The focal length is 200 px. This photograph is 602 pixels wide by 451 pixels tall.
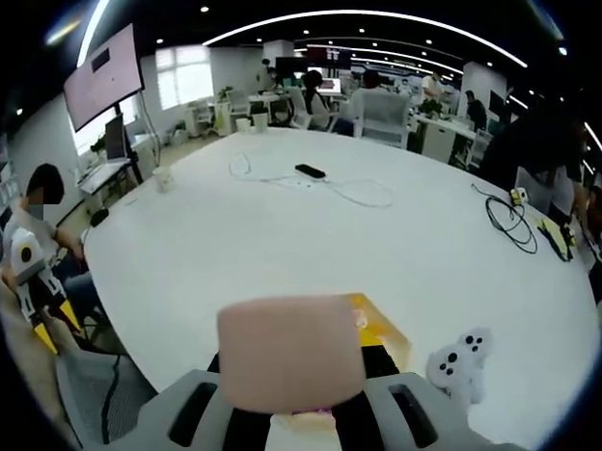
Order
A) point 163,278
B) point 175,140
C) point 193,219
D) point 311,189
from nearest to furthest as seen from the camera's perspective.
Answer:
point 163,278 < point 193,219 < point 311,189 < point 175,140

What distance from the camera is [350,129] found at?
7.054 feet

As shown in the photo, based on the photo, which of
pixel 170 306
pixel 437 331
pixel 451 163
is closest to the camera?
pixel 437 331

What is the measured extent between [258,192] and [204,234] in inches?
7.93

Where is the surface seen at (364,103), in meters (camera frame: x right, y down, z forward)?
(0.578, -1.135, 1.582)

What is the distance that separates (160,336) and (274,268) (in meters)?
0.25

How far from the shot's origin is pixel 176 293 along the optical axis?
12.44 inches

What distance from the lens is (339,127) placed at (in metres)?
2.13

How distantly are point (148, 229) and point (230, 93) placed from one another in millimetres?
3705

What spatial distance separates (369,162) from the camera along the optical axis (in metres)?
0.73

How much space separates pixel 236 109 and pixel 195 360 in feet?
13.06

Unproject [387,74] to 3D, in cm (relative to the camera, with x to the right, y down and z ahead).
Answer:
(238.7, -426.3, 417.8)

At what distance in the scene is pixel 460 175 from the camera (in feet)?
2.33

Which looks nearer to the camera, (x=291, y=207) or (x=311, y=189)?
(x=291, y=207)

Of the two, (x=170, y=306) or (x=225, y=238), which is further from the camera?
(x=225, y=238)

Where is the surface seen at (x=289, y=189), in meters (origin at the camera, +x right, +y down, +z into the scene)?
(-0.032, -0.103, 0.574)

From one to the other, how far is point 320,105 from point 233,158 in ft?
5.04

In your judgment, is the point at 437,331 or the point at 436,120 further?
the point at 436,120

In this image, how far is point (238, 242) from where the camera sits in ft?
1.37

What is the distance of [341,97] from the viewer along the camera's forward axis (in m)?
2.51

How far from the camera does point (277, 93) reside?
3.54 m

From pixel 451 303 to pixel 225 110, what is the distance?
419.8 cm

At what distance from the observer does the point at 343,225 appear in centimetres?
45.3
